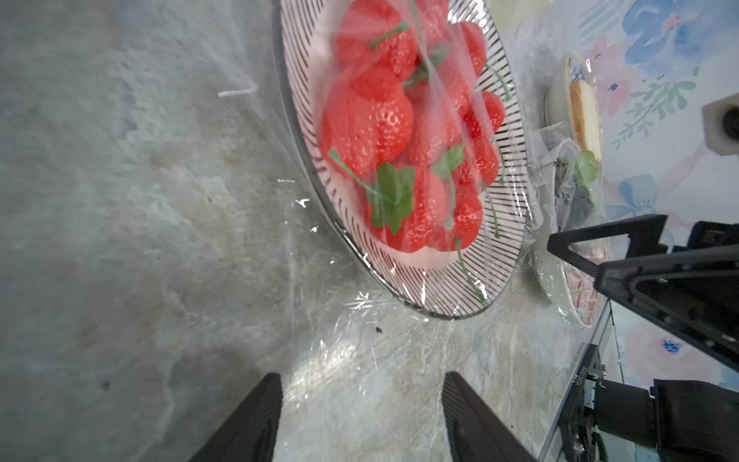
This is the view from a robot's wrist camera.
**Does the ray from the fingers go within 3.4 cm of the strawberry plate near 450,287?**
No.

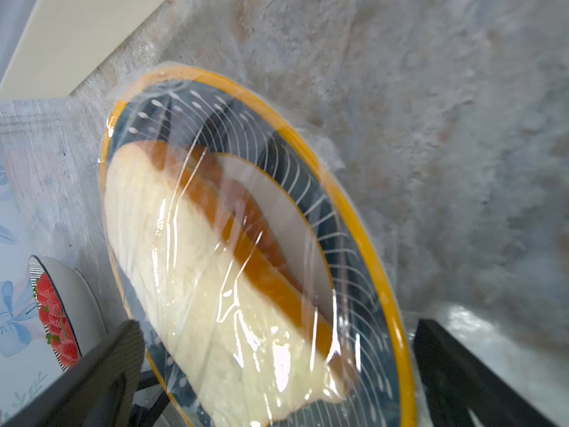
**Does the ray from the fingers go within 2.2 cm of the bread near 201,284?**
No.

